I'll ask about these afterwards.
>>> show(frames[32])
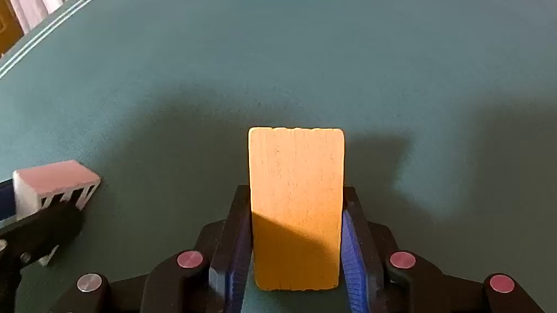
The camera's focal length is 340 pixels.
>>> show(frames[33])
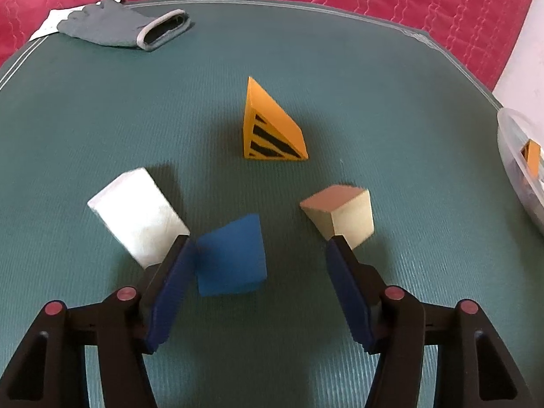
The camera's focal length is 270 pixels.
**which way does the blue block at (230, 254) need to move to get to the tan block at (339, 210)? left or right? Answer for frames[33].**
right

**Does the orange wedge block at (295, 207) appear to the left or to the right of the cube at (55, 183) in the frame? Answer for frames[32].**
right

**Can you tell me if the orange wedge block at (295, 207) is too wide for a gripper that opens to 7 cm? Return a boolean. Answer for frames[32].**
false

